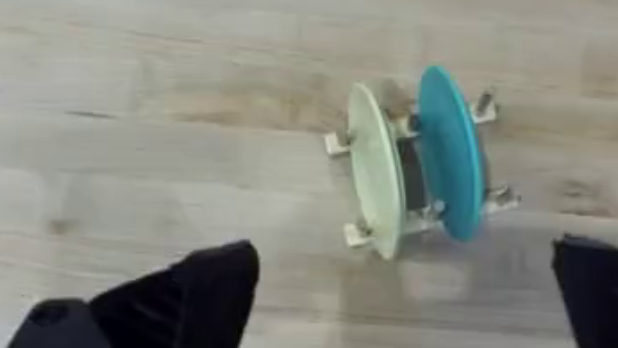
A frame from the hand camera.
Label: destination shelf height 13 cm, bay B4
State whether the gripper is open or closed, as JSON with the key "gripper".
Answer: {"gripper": "open"}
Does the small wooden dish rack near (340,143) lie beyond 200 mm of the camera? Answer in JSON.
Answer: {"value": true}
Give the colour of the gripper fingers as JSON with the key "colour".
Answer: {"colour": "black"}
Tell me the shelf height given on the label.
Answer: The label gives a shelf height of 13 cm.
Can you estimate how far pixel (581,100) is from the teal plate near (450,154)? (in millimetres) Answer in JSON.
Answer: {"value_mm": 144}
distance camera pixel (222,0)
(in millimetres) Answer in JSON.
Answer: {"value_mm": 517}
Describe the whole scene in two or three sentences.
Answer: Two plates, one pale green and one teal, stand upright side by side in a small light-coloured rack. The rack sits on a light wood-grain surface. Dark gripper fingers reach in from the lower left and right edges of the view.
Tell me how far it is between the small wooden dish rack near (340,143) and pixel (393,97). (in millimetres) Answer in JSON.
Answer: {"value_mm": 58}
